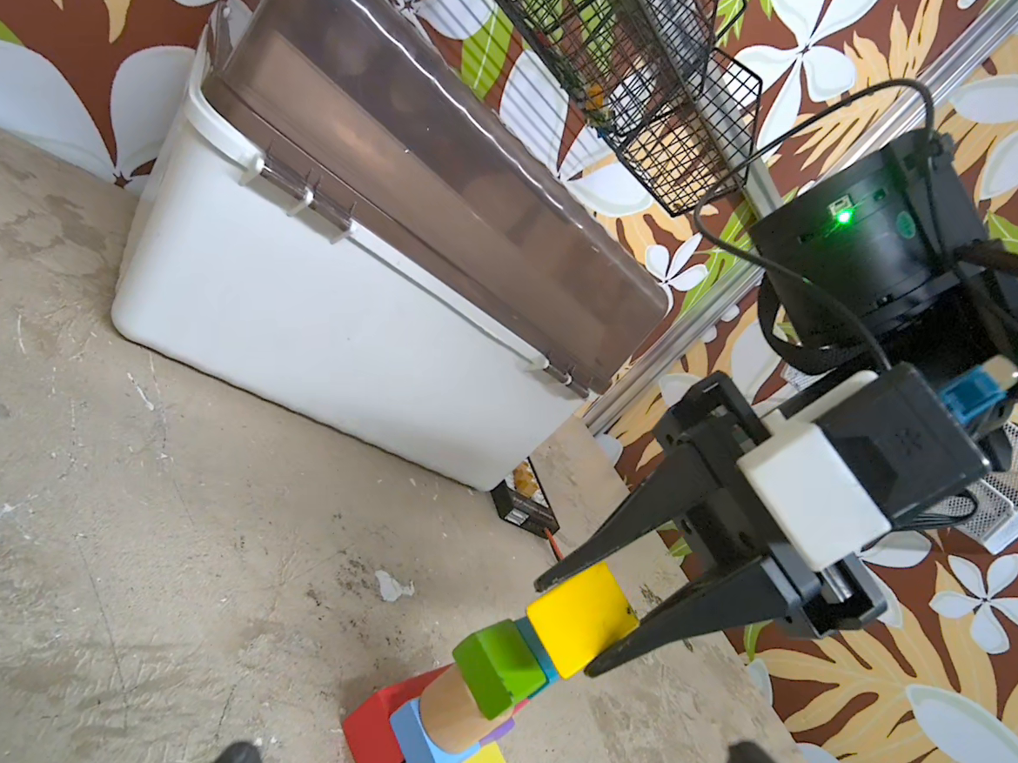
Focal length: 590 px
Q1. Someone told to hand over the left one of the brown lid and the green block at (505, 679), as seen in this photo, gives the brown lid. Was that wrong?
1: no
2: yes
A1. 1

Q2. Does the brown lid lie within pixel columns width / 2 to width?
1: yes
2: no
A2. 2

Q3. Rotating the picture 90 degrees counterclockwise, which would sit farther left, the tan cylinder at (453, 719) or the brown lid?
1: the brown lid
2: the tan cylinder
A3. 1

